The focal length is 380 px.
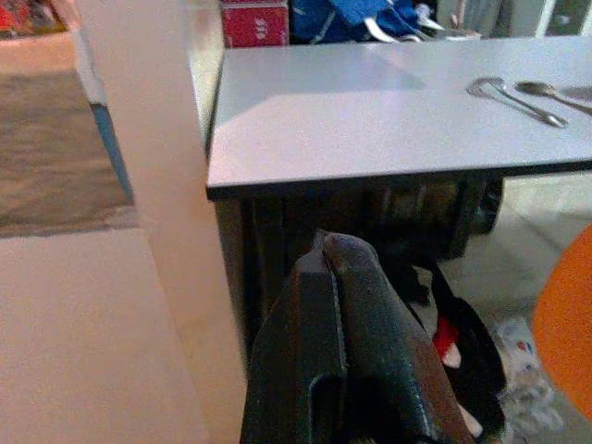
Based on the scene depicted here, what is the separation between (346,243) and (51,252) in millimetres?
515

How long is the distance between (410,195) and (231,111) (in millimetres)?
895

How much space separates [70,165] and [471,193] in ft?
3.517

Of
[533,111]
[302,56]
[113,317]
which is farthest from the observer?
[302,56]

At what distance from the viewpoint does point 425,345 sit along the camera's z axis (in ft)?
0.214

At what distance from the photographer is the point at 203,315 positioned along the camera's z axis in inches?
22.45

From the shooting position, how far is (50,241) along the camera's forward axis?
1.545ft

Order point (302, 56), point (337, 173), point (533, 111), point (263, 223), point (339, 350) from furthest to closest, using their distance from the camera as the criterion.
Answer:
point (302, 56), point (533, 111), point (263, 223), point (337, 173), point (339, 350)

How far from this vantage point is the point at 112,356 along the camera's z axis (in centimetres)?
61.3

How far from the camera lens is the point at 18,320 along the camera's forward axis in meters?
0.544

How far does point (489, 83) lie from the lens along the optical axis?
1.841 feet

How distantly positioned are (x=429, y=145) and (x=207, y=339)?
0.445 metres

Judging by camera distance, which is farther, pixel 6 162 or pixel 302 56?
pixel 302 56

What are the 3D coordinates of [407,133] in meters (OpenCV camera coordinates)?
(0.119, -0.094, 0.413)

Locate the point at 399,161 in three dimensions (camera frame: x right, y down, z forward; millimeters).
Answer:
(94, -54, 354)

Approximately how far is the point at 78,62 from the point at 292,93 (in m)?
0.283

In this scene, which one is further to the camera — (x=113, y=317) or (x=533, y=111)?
(x=113, y=317)

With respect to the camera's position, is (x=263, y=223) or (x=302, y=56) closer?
(x=263, y=223)

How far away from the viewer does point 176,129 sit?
1.303 feet

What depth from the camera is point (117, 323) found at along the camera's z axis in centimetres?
56.9

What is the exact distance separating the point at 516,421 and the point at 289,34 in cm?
108.0

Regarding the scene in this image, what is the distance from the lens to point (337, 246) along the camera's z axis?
0.284 ft

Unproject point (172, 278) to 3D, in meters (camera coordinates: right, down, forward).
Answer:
(-0.176, 0.084, 0.522)
